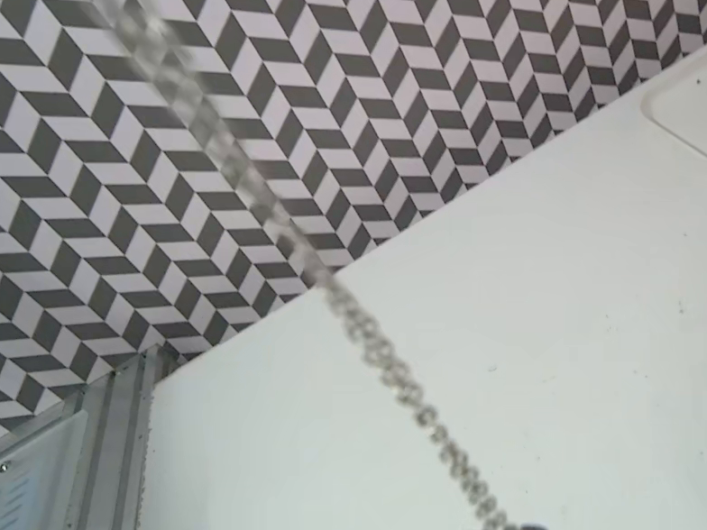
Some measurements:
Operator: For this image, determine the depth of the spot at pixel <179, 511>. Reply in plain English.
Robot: The camera is separated from the spot at pixel <179, 511> by 0.450m.
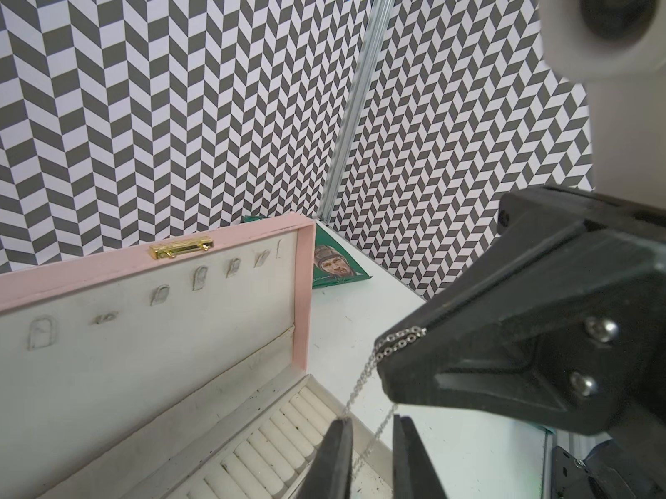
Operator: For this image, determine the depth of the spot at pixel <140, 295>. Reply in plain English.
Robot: The camera is separated from the spot at pixel <140, 295> by 0.178m.
